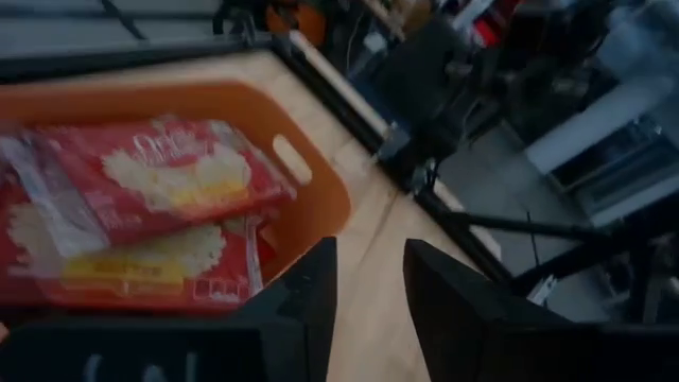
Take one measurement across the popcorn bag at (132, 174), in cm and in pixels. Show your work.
Real size ~ 17.9 cm
Opposite edges: (30, 197), (255, 147)
Size in pixels = sqrt((255 - 30)**2 + (197 - 147)**2) = 230 px
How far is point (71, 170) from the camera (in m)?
0.197
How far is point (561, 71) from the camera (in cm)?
41.2
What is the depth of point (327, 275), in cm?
7.9
